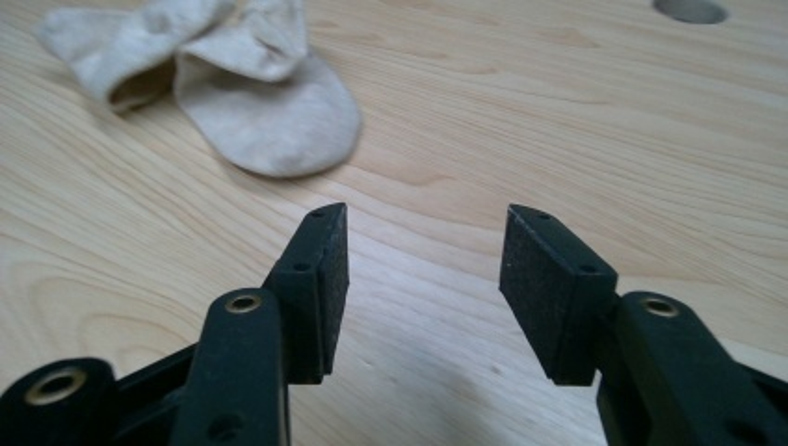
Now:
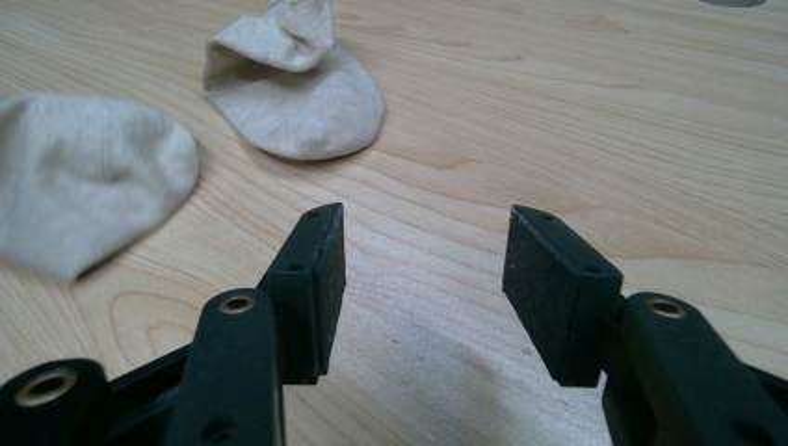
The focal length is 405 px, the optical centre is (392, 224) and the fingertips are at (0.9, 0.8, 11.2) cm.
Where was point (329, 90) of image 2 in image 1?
[305, 104]
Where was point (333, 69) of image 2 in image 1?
[308, 81]
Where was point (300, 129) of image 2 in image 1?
[275, 145]
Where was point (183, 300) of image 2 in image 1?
[156, 322]
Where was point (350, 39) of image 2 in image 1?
[325, 48]
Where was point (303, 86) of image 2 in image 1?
[278, 98]
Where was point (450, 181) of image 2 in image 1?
[424, 198]
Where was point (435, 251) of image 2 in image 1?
[409, 270]
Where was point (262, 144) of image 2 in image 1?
[237, 159]
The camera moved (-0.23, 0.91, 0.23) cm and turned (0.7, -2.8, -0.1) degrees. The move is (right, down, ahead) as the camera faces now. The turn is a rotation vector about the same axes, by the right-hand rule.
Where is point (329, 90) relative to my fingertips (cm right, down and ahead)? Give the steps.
In image 1: (305, 104)
Lens distortion: small
With the camera's turn undone = (305, 104) rotated by (-0.7, 2.8, 0.1) degrees = (326, 110)
Parallax in y = 110 - 90 = 20 px
Pixels from centre = 110 - 224 = -114 px
Depth = (focal length * move down - pixels from centre * move ahead) / parallax = (405 * 0.91 - (-114) * 0.23) / 20 = (368.55 - (-26.22)) / 20 = 394.77 / 20 = 19.7 cm
Right of the camera = (x - centre x) * depth / focal length = (329 - 392) * 19.7 / 405 = -3.1 cm
Down from the camera = (y - centre y) * depth / focal length = (90 - 224) * 19.7 / 405 = -6.5 cm
Offset = (right, down, depth) - fingertips = (-3.1, -6.5, 19.7) - (0.9, 0.8, 11.2) = (-4.0, -7.3, 8.5) cm
Between the fingers? no
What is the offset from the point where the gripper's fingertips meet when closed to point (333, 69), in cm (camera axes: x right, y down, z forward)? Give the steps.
In image 1: (308, 81)
Lens distortion: small
With the camera's turn undone = (308, 81) rotated by (-0.7, 2.8, 0.1) degrees = (329, 88)
Parallax in y = 88 - 69 = 19 px
Pixels from centre = 88 - 224 = -136 px
Depth = (focal length * move down - pixels from centre * move ahead) / parallax = (405 * 0.91 - (-136) * 0.23) / 19 = (368.55 - (-31.28)) / 19 = 399.83 / 19 = 21.0 cm
Right of the camera = (x - centre x) * depth / focal length = (333 - 392) * 21.0 / 405 = -3.1 cm
Down from the camera = (y - centre y) * depth / focal length = (69 - 224) * 21.0 / 405 = -8.0 cm
Offset = (right, down, depth) - fingertips = (-3.1, -8.0, 21.0) - (0.9, 0.8, 11.2) = (-4.0, -8.8, 9.8) cm
Between the fingers? no
